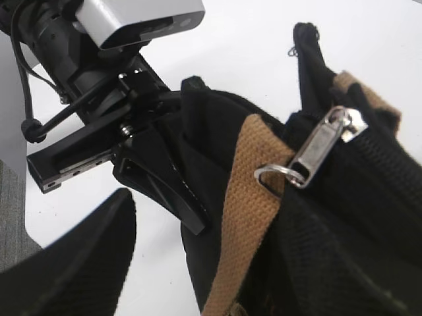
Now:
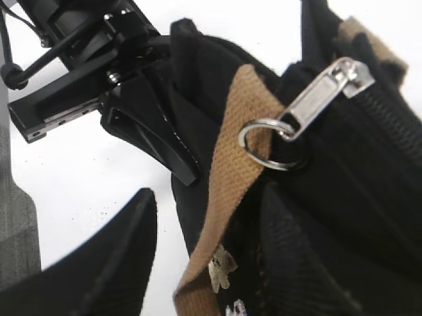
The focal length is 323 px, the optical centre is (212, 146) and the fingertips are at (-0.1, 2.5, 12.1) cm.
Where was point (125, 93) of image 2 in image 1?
[137, 144]
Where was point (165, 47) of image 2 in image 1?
[175, 101]
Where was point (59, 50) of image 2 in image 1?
[77, 106]
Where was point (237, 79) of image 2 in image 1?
[245, 127]
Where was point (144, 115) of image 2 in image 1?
[154, 165]
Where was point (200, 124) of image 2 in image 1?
[208, 171]
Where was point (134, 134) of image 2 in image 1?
[144, 184]
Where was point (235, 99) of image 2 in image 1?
[245, 146]
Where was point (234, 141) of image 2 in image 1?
[245, 185]
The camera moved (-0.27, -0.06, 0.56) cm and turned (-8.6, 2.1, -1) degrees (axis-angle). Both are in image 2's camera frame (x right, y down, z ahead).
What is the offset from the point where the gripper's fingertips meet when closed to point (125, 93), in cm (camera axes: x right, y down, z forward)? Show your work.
Same point in image 1: (137, 144)
Lens distortion: small
Without the rotation = (137, 144) rotated by (8.6, -2.1, 1) degrees = (124, 93)
Disparity in x = 124 - 125 = -1 px, too small to triangulate
Depth ≈ 20.3 cm
Right of the camera = (x - centre x) × depth / focal length = (125 - 212) × 20.3 / 323 = -5.5 cm
Down from the camera = (y - centre y) × depth / focal length = (93 - 146) × 20.3 / 323 = -3.3 cm
Offset = (right, down, depth) - fingertips = (-5.5, -3.3, 20.3) - (-0.1, 2.5, 12.1) = (-5.4, -5.8, 8.2) cm
Is that point where the fingertips would close? no
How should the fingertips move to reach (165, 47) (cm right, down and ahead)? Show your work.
Same point in image 1: (175, 101)
Lens distortion: small
Without the rotation = (175, 101) rotated by (8.6, -2.1, 1) degrees = (163, 49)
Disparity in x = 163 - 165 = -2 px, too small to triangulate
Depth ≈ 22.5 cm
Right of the camera = (x - centre x) × depth / focal length = (165 - 212) × 22.5 / 323 = -3.3 cm
Down from the camera = (y - centre y) × depth / focal length = (47 - 146) × 22.5 / 323 = -6.9 cm
Offset = (right, down, depth) - fingertips = (-3.3, -6.9, 22.5) - (-0.1, 2.5, 12.1) = (-3.2, -9.4, 10.4) cm
Is that point where the fingertips would close? no
